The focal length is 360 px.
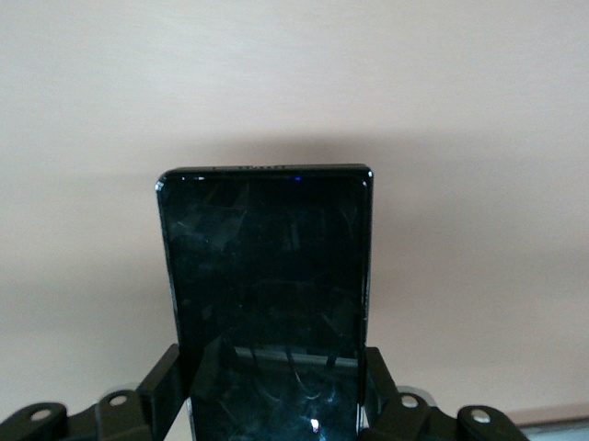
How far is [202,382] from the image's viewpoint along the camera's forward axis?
0.537 ft

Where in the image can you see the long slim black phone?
[267, 276]

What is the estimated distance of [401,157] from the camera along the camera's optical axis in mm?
221

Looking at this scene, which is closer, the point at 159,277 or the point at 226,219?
the point at 226,219

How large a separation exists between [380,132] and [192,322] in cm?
14.9

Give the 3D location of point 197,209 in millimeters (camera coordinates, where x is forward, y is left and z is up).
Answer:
(131, 37, 6)

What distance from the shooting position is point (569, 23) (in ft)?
0.658

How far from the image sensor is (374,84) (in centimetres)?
20.5

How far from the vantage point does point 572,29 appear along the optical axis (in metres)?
0.202

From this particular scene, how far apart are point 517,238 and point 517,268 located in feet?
0.077

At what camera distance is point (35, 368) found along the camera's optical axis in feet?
0.836

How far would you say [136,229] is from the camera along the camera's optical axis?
226mm

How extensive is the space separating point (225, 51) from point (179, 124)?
0.049 m

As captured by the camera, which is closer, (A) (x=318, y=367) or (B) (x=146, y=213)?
(A) (x=318, y=367)

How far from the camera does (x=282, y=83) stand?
20.3 cm

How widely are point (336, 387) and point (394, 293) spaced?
11.8 cm

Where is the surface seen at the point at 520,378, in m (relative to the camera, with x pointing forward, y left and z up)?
(0.284, -0.179, -0.124)

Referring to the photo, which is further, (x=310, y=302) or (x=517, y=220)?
(x=517, y=220)
